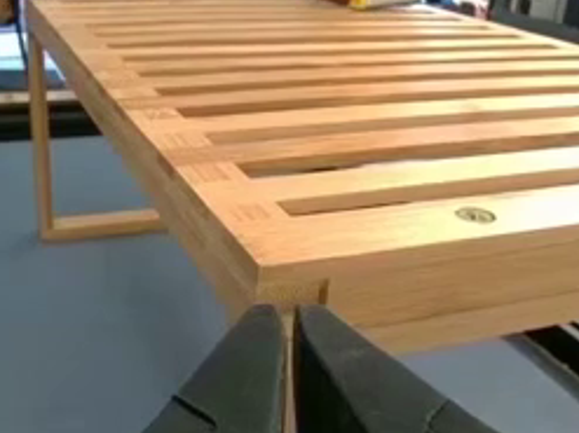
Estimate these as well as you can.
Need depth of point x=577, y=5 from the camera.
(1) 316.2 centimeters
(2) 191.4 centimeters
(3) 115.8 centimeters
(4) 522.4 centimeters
1
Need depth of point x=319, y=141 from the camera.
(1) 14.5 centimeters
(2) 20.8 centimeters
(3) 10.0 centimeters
2
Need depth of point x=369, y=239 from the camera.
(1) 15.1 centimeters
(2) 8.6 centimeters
1
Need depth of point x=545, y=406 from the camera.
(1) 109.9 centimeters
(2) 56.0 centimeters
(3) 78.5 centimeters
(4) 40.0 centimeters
4
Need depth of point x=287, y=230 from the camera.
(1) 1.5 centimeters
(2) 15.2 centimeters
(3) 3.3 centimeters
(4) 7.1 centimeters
2
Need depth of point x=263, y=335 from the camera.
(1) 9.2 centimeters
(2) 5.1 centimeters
1
